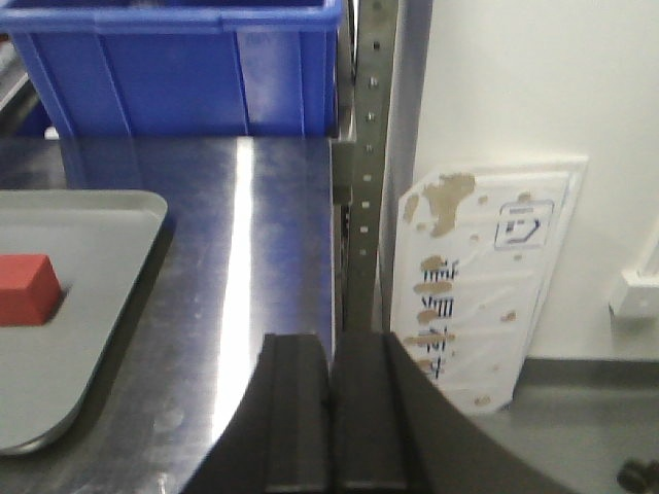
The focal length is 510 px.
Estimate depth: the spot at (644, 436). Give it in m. Approximately 1.107 m.
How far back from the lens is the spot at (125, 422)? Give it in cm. Approximately 28.4 cm.
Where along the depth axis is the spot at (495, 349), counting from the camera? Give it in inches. Approximately 39.4 in.
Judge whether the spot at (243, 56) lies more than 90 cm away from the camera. No.
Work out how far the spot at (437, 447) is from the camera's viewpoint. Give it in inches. Approximately 2.9 in.
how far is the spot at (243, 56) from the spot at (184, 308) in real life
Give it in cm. Approximately 27.6 cm.
